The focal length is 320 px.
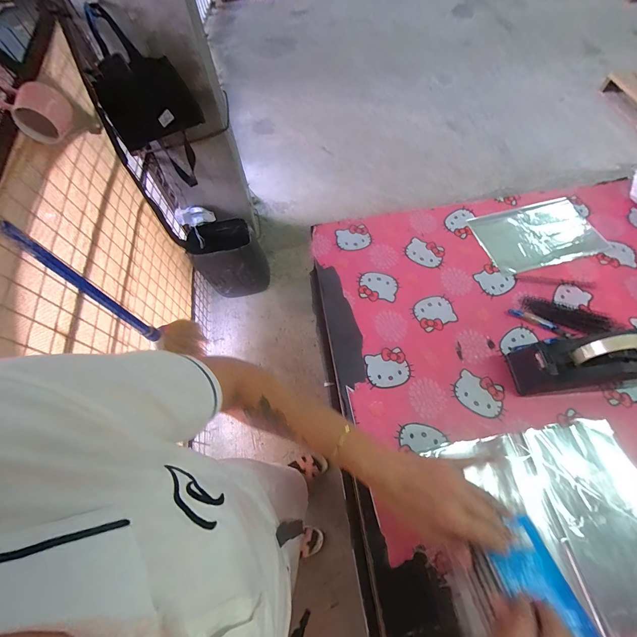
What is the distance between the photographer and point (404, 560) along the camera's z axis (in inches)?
18.02

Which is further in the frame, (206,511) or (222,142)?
(222,142)

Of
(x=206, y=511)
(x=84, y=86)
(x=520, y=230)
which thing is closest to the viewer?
(x=206, y=511)

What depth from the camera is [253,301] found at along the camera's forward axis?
1.753 m

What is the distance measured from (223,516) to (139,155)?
1.408m

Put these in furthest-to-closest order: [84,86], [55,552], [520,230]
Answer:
[84,86]
[520,230]
[55,552]

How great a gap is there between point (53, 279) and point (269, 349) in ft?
3.313

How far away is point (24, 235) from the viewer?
0.639 metres

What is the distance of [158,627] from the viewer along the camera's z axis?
0.167 m

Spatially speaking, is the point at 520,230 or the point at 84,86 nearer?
the point at 520,230

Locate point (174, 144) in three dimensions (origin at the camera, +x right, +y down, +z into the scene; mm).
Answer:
(-536, -649, 1190)

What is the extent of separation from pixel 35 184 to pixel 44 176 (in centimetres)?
4.7

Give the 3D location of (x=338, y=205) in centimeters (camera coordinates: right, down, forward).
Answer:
(14.1, -80.0, 225.2)

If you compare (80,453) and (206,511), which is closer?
(80,453)

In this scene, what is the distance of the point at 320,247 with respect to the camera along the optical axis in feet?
2.398

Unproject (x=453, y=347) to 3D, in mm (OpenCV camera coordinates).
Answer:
(257, 54, 607)

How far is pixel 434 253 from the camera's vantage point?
71.4 cm

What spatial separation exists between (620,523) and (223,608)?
0.573m

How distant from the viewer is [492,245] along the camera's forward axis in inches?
28.48

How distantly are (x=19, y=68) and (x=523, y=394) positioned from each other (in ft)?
4.209

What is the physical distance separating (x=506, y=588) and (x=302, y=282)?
5.192 ft

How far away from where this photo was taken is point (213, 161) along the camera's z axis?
1.377m

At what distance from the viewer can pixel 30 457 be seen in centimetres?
17.3
